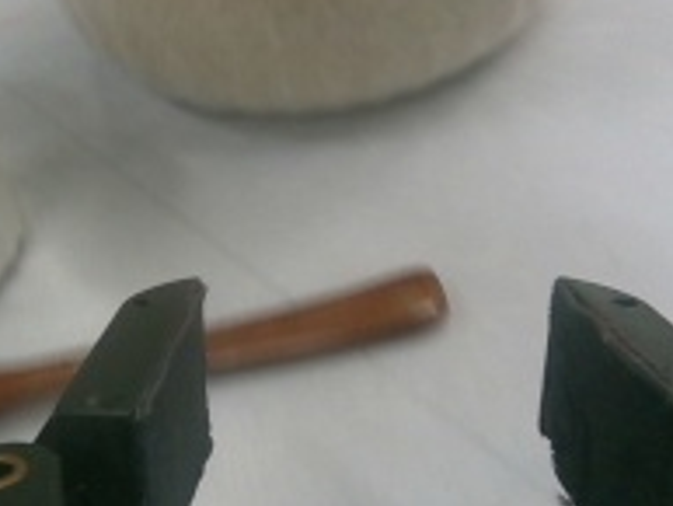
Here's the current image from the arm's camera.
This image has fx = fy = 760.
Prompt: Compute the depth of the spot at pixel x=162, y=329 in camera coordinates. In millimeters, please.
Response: 89

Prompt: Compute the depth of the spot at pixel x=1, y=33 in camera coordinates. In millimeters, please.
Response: 289

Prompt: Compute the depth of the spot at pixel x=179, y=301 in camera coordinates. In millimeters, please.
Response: 96

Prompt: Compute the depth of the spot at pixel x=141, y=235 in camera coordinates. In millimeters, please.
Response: 210

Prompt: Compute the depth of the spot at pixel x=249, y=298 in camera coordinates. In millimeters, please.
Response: 191

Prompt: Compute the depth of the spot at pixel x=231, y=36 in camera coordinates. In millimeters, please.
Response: 195

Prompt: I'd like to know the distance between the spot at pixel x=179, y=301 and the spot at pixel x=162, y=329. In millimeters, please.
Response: 8

